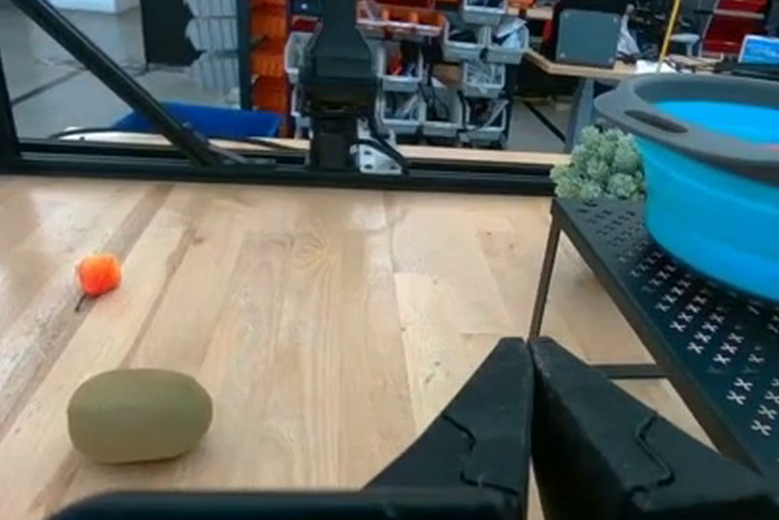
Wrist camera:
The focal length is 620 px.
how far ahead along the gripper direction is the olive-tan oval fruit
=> 180 mm
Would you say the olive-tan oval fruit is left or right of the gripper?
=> left
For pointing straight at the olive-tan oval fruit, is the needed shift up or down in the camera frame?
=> down
